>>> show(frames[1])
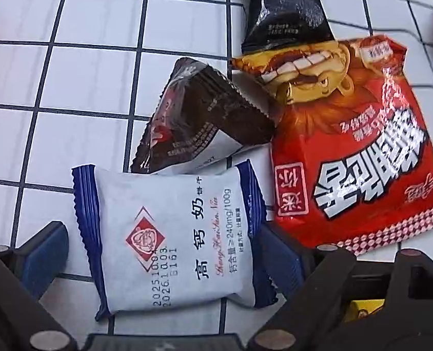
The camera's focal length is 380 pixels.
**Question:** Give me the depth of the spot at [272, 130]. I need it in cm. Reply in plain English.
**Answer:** Seen from the camera, the spot at [272, 130] lies at a depth of 16.5 centimetres.

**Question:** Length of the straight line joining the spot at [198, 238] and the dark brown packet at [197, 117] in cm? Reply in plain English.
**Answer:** In the real scene, the spot at [198, 238] and the dark brown packet at [197, 117] are separated by 4.8 centimetres, point to point.

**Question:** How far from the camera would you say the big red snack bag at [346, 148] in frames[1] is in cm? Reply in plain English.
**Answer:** Seen from the camera, the big red snack bag at [346, 148] in frames[1] lies at a depth of 16.2 centimetres.

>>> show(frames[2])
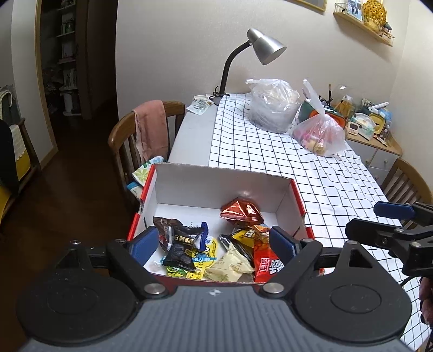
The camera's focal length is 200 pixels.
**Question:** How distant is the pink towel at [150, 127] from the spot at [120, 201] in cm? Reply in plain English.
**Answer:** In the real scene, the spot at [120, 201] and the pink towel at [150, 127] are separated by 76.5 centimetres, point to point.

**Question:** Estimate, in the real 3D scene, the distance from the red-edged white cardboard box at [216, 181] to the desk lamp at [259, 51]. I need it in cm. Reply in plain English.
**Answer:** In the real scene, the red-edged white cardboard box at [216, 181] and the desk lamp at [259, 51] are separated by 64.3 centimetres, point to point.

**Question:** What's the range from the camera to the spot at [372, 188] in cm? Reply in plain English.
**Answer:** The distance between the camera and the spot at [372, 188] comes out to 59.6 centimetres.

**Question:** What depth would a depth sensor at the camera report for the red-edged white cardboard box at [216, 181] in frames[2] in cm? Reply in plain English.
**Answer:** The red-edged white cardboard box at [216, 181] in frames[2] sits 39.7 centimetres from the camera.

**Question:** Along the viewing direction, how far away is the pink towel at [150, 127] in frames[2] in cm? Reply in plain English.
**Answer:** The pink towel at [150, 127] in frames[2] lies at roughly 78.3 centimetres from the camera.

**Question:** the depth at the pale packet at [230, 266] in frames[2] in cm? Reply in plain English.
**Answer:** The image puts the pale packet at [230, 266] in frames[2] at a depth of 29.3 centimetres.

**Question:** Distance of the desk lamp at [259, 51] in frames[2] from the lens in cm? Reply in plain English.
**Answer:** The desk lamp at [259, 51] in frames[2] sits 70.3 centimetres from the camera.

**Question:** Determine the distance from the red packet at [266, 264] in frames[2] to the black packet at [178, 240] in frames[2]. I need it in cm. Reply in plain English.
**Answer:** In the real scene, the red packet at [266, 264] in frames[2] and the black packet at [178, 240] in frames[2] are separated by 14.5 centimetres, point to point.

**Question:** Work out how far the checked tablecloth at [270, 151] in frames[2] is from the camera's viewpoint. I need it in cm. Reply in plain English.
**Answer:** The range from the camera to the checked tablecloth at [270, 151] in frames[2] is 66.9 centimetres.

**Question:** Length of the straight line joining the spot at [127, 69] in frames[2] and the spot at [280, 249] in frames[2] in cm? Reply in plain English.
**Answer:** The spot at [127, 69] in frames[2] and the spot at [280, 249] in frames[2] sit about 120.6 centimetres from each other.

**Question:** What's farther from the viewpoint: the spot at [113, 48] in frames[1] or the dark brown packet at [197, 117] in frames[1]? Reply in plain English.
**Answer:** Checking the spot at [113, 48] in frames[1] against the dark brown packet at [197, 117] in frames[1], the farther from the camera turns out to be the spot at [113, 48] in frames[1].

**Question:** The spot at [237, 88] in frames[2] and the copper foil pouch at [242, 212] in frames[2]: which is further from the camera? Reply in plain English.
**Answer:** Comparing how far the spot at [237, 88] in frames[2] and the copper foil pouch at [242, 212] in frames[2] are from the camera, the farther is the spot at [237, 88] in frames[2].

